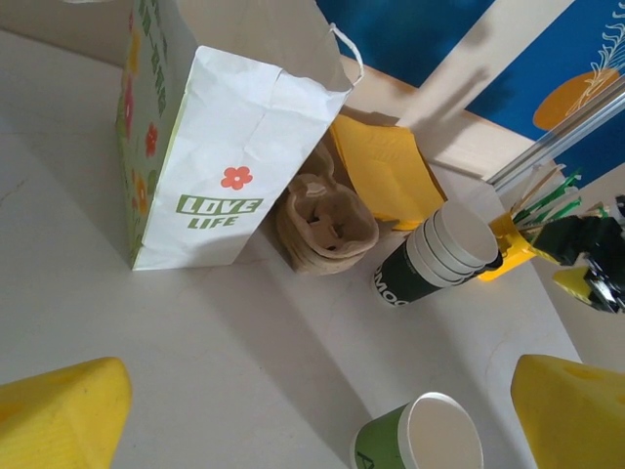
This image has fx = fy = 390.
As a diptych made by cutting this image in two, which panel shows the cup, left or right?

right

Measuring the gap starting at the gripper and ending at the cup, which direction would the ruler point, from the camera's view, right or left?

right

